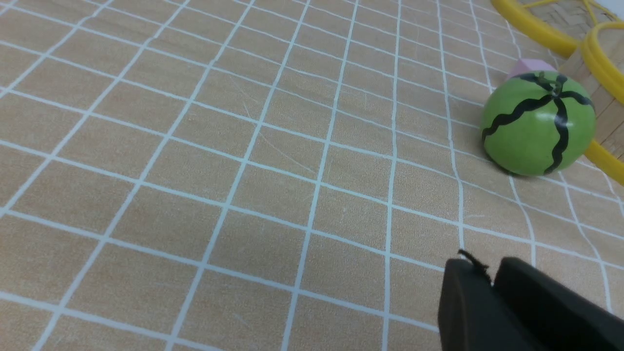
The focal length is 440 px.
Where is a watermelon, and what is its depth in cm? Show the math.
Position in the image: (538, 122)
Opposite edges: (525, 73), (550, 172)
Span in the image = √((550 − 525)² + (172 − 73)²) = 102 px
Physical span ≈ 7.2 cm
Distance = focal length × physical span / span in the image = 440 × 7.2 / 102 = 31.1 cm
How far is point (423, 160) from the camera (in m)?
0.318
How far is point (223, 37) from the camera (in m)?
0.353
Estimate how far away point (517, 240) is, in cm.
28.8
